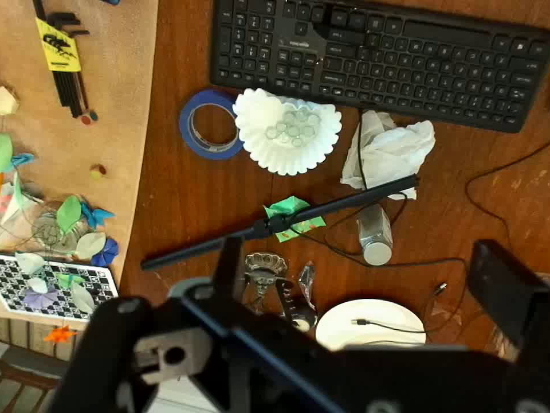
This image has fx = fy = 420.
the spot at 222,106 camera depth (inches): 24.9
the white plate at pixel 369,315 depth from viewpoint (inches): 32.6
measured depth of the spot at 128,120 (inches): 26.6
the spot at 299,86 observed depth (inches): 23.6
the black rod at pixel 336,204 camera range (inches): 26.7
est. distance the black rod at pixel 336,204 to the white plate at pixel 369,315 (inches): 11.0
